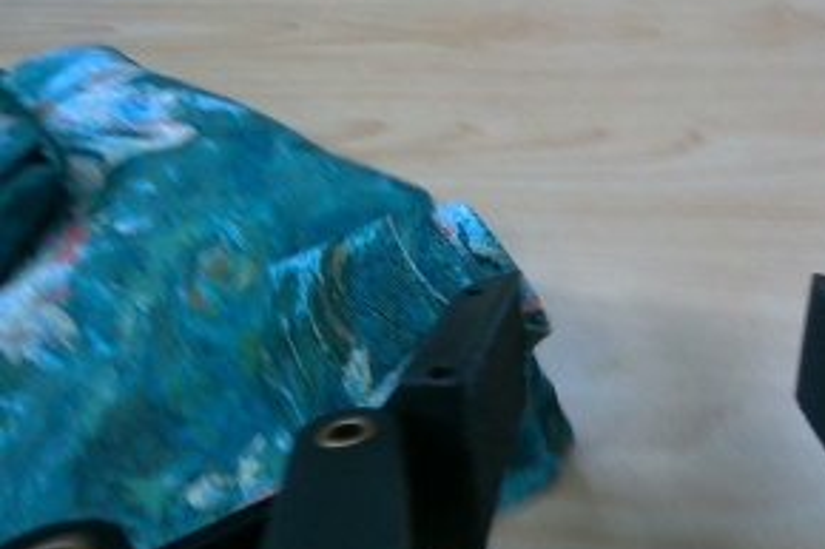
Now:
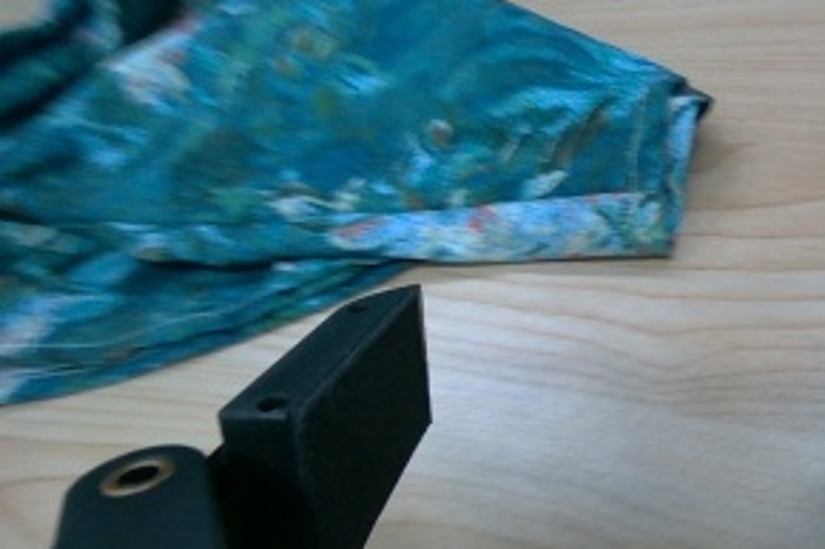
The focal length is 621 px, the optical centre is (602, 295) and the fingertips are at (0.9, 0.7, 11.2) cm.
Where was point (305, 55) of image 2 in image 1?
[221, 284]
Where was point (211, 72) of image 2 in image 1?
[104, 310]
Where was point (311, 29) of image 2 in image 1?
[225, 250]
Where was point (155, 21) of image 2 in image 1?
[23, 248]
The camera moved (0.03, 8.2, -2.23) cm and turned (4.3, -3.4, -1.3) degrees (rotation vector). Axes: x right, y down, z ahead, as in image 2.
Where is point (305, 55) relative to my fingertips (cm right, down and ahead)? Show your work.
In image 1: (221, 284)
Lens distortion: small
Without the rotation = (221, 284) rotated by (-4.3, 3.4, 1.3) degrees = (269, 322)
Disparity in y = 322 - 55 = 267 px
Pixels from centre = 322 - 295 = 27 px
Depth = (focal length · move down - pixels from centre · move ahead) / disparity = (621 · 8.2 - 27 · (-2.23)) / 267 = (5092.2 - (-60.21)) / 267 = 5152.41 / 267 = 19.3 cm
Right of the camera = (x - centre x) · depth / focal length = (305 - 602) · 19.3 / 621 = -9.2 cm
Down from the camera = (y - centre y) · depth / focal length = (55 - 295) · 19.3 / 621 = -7.5 cm
From the fingertips = (right, down, depth) - fingertips = (-9.2, -7.5, 19.3) - (0.9, 0.7, 11.2) = (-10.1, -8.2, 8.1) cm
Between the fingers? no
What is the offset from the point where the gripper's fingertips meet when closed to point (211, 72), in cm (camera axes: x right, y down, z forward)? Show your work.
In image 1: (104, 310)
Lens distortion: small
Without the rotation = (104, 310) rotated by (-4.3, 3.4, 1.3) degrees = (159, 345)
Disparity in y = 345 - 72 = 273 px
Pixels from centre = 345 - 295 = 50 px
Depth = (focal length · move down - pixels from centre · move ahead) / disparity = (621 · 8.2 - 50 · (-2.23)) / 273 = (5092.2 - (-111.5)) / 273 = 5203.7 / 273 = 19.1 cm
Right of the camera ≈ -12.2 cm
Down from the camera ≈ -6.9 cm
From the fingertips = (right, down, depth) - fingertips = (-12.2, -6.9, 19.1) - (0.9, 0.7, 11.2) = (-13.1, -7.6, 7.9) cm
Between the fingers? no
